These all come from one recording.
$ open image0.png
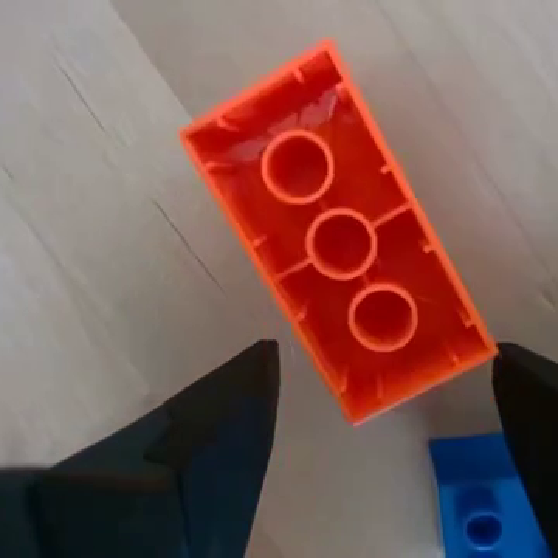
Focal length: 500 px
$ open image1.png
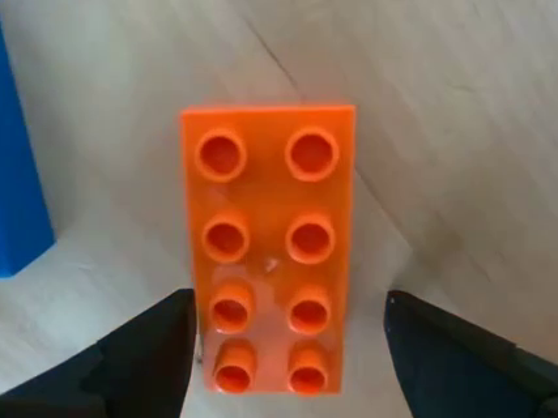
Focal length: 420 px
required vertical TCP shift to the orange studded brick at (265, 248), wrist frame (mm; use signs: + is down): -21
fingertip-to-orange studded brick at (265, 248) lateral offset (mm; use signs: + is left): 8
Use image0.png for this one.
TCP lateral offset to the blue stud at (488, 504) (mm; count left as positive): -20
